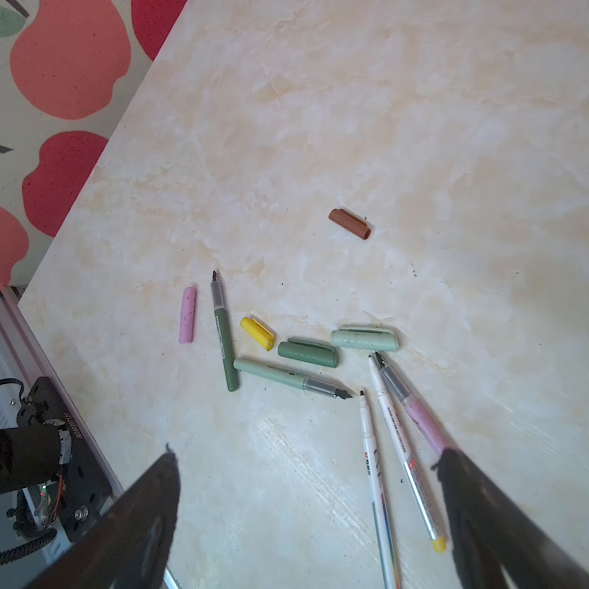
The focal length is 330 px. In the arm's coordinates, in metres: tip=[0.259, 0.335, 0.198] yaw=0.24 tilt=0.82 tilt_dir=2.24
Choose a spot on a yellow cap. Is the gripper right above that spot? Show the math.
Yellow cap: at (251, 324)
Where the gripper would land: (402, 408)
Error right in the image ≈ -0.141 m
Error up in the image ≈ 0.071 m
Image right, in the arm's axes = (cos(yaw), sin(yaw)) = (cos(0.24), sin(0.24)) = (0.971, 0.238)
Image up, in the arm's axes = (-sin(yaw), cos(yaw)) = (-0.238, 0.971)
Move = error right × image right + error up × image up = -0.141 × (0.971, 0.238) + 0.071 × (-0.238, 0.971) = (-0.154, 0.035) m
New position = tip + move = (0.259, 0.335) + (-0.154, 0.035) = (0.105, 0.370) m
Length of the move = √((-0.154)² + 0.035²) = 0.158 m
Lined up (within 0.02 m)? 0.158 ≥ 0.02, so no
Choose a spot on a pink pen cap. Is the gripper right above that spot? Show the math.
Pink pen cap: at (188, 303)
Where the gripper would land: (402, 408)
Error right in the image ≈ -0.225 m
Error up in the image ≈ 0.097 m
Image right, in the arm's axes = (cos(yaw), sin(yaw)) = (cos(0.24), sin(0.24)) = (0.971, 0.238)
Image up, in the arm's axes = (-sin(yaw), cos(yaw)) = (-0.238, 0.971)
Move = error right × image right + error up × image up = -0.225 × (0.971, 0.238) + 0.097 × (-0.238, 0.971) = (-0.242, 0.041) m
New position = tip + move = (0.259, 0.335) + (-0.242, 0.041) = (0.017, 0.376) m
Length of the move = √((-0.242)² + 0.041²) = 0.245 m
Lined up (within 0.02 m)? 0.245 ≥ 0.02, so no
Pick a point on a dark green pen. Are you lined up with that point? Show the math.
Dark green pen: at (221, 315)
Where the gripper would land: (402, 408)
Error right in the image ≈ -0.179 m
Error up in the image ≈ 0.082 m
Image right, in the arm's axes = (cos(yaw), sin(yaw)) = (cos(0.24), sin(0.24)) = (0.971, 0.238)
Image up, in the arm's axes = (-sin(yaw), cos(yaw)) = (-0.238, 0.971)
Move = error right × image right + error up × image up = -0.179 × (0.971, 0.238) + 0.082 × (-0.238, 0.971) = (-0.193, 0.037) m
New position = tip + move = (0.259, 0.335) + (-0.193, 0.037) = (0.066, 0.372) m
Length of the move = √((-0.193)² + 0.037²) = 0.197 m
Lined up (within 0.02 m)? 0.197 ≥ 0.02, so no
